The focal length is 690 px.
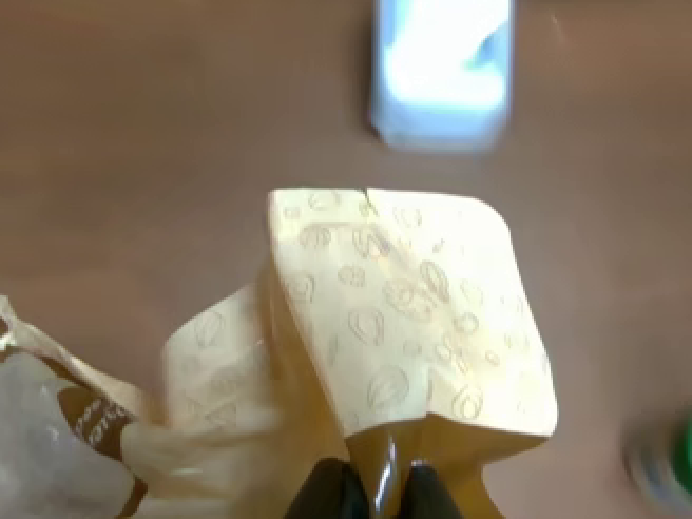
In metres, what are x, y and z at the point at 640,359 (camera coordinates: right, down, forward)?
(0.220, 0.075, 0.501)

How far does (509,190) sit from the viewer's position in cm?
53.1

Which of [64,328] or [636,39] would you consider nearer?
[64,328]

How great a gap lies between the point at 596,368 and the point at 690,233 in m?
0.141

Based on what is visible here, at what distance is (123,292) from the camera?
0.485 metres

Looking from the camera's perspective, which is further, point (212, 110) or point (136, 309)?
point (212, 110)

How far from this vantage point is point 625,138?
1.815ft

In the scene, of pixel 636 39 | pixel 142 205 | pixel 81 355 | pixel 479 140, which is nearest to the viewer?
pixel 81 355

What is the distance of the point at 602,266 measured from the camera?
519mm

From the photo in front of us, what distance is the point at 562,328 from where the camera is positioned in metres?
0.503

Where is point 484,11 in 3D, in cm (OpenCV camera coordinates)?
(9.9, -17.7, 48.3)

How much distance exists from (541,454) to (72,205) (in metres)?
0.377

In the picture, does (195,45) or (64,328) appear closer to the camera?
(64,328)

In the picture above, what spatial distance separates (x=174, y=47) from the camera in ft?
1.779

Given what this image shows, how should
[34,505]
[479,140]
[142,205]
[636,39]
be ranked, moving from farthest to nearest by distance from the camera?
[636,39]
[479,140]
[142,205]
[34,505]

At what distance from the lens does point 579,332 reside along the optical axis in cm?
50.3

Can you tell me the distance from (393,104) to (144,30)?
0.693ft

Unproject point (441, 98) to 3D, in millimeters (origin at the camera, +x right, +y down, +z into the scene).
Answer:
(69, -115, 486)

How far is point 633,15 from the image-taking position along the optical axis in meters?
0.588

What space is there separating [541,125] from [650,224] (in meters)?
0.118

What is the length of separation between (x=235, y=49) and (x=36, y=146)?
0.166 meters

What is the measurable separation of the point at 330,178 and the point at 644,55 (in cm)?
29.8

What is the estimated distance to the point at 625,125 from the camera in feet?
1.826
